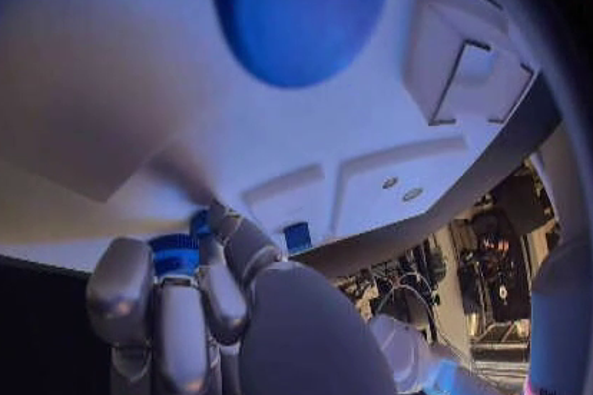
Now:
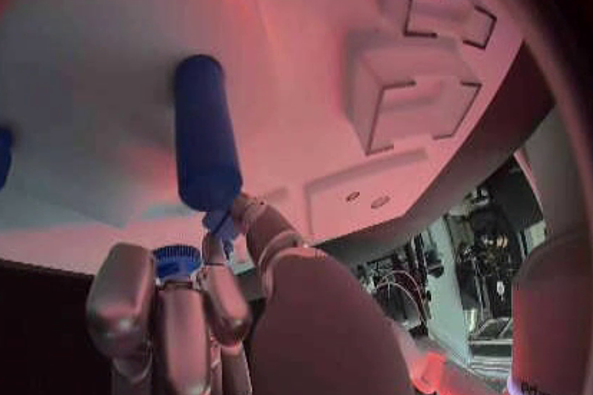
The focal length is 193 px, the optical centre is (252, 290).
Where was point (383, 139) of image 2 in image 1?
[448, 109]
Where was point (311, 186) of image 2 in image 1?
[348, 166]
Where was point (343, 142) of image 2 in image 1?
[394, 112]
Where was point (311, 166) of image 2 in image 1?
[355, 139]
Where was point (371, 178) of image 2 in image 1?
[414, 162]
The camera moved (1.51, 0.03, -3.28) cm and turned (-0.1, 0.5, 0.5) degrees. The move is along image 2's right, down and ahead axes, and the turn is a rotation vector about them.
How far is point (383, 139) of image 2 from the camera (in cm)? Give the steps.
Same point in image 1: (448, 109)
Lens distortion: too large to triangulate
Estimated depth ≈ 7.6 cm
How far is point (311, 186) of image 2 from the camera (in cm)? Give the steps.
Same point in image 1: (348, 166)
Lens distortion: too large to triangulate
Estimated depth ≈ 13.9 cm
